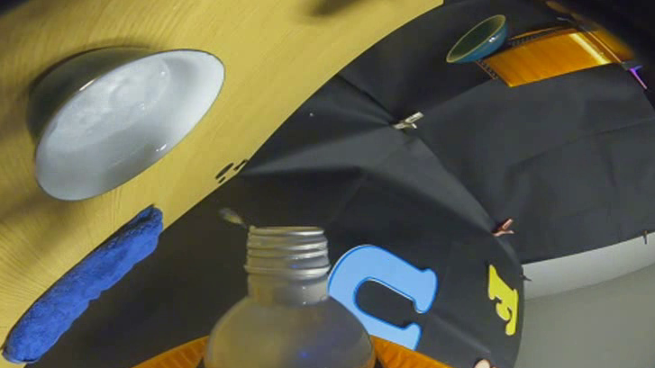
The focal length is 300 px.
1. Along the viewing direction, how far away is point (x=312, y=183)? No need to be exact. Tell me briefly.
Somewhere near 648mm.
2. For the log: distance between point (x=515, y=327) and point (x=386, y=365)? No need to be exact. Tell me briefly.
Estimated: 949mm.
3. Depth reading at point (x=231, y=324)? No need to be exact. Tell me briefly.
Estimated at 85mm.
4. Point (x=113, y=228) vs point (x=386, y=365), which is nearer the lens? Tell me briefly.
Going with point (x=386, y=365).
5. At what distance from the camera does point (x=250, y=343) appear? No need to be exact. Tell me briefly.
Around 76mm.
6. Please determine how far apart point (x=435, y=228) and point (x=113, y=228) are. No need to be exact. Tell me briefly.
681mm
7. Tell me the distance from the camera to point (x=515, y=327). No need to be exact. Tell me briefly.
I'd estimate 676mm.
8. What's the z-distance of point (x=435, y=228) from the camera? No need to be exact. Tell me briefly.
Point (x=435, y=228) sits about 677mm away.
